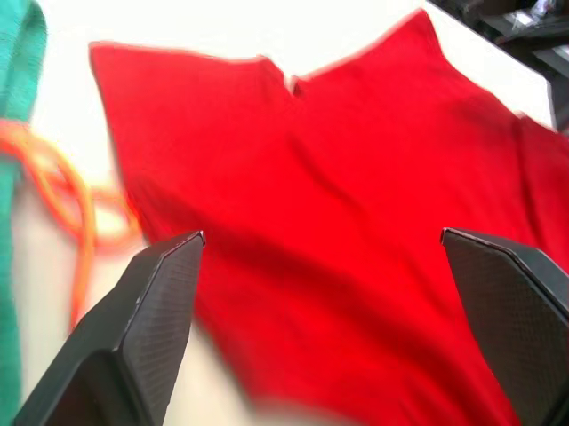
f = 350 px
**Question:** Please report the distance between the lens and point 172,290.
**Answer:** around 7.5 centimetres

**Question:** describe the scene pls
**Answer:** The camera looks down past two dark gripper fingers at a pale surface. A bright red piece of cloth lies spread across the middle, with a looped orange cord and some teal fabric along the left side. Most of it is a bit out of focus, and something dark sits in the top right corner.

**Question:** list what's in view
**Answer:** Red cloth, an orange cord, a strip of teal fabric, a pale tabletop, two dark gripper fingers and a blurry dark object in the top right corner.

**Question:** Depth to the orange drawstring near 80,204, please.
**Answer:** around 14.8 centimetres

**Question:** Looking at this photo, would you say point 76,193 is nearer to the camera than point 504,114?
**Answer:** yes

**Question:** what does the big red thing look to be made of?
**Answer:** It looks like soft woven or knit fabric.

